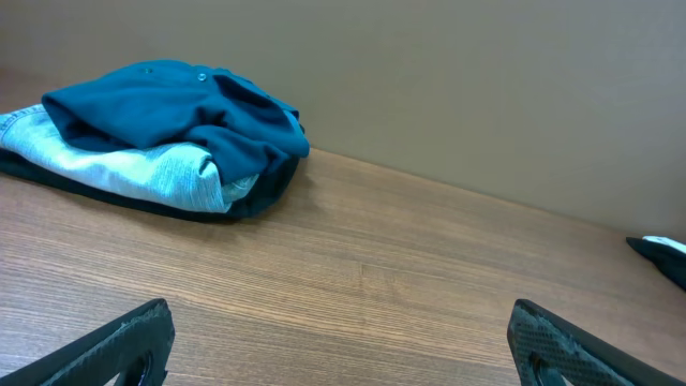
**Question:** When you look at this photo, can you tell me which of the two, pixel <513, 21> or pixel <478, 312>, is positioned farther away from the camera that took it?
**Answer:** I think pixel <513, 21>.

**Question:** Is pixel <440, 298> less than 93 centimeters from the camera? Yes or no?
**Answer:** Yes.

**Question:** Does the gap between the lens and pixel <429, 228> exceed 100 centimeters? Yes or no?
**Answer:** No.

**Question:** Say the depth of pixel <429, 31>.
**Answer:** Its depth is about 52 centimeters.

